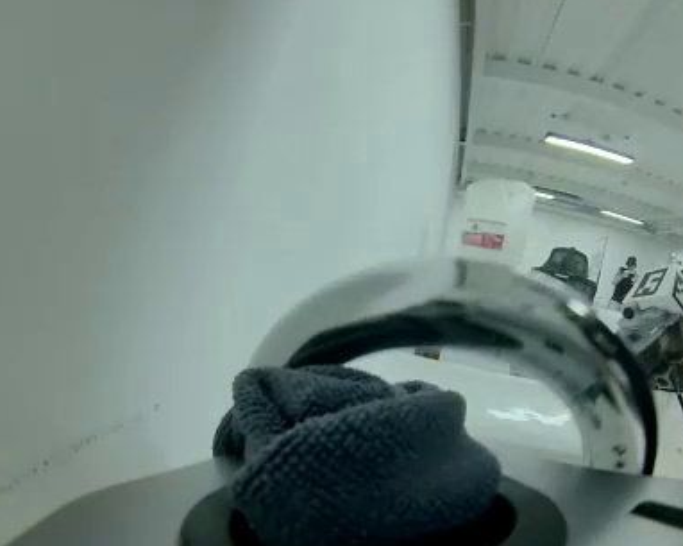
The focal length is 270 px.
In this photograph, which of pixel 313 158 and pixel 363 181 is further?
pixel 363 181

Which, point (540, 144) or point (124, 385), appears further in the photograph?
point (540, 144)

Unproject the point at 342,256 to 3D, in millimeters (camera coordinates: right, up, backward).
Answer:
(1, 19, -307)

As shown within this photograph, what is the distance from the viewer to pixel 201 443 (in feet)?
0.463

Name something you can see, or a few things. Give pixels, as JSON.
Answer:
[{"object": "bunched cloth", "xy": [356, 464]}]

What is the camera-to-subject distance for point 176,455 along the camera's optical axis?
0.122 metres

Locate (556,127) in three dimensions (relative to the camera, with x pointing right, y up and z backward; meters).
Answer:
(2.671, 1.943, -2.648)

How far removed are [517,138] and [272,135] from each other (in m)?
4.514

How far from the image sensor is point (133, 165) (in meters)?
0.091

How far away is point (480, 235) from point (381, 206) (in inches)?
25.76

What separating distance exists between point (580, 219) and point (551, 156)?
2244mm

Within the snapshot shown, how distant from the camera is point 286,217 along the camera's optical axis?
0.196 meters

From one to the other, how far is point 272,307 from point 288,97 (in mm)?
147

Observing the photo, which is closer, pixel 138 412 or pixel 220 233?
pixel 138 412

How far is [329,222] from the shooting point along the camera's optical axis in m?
0.263

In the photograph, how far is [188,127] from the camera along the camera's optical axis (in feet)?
0.360

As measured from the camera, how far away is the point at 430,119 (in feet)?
2.608

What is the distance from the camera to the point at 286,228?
19.8 centimetres
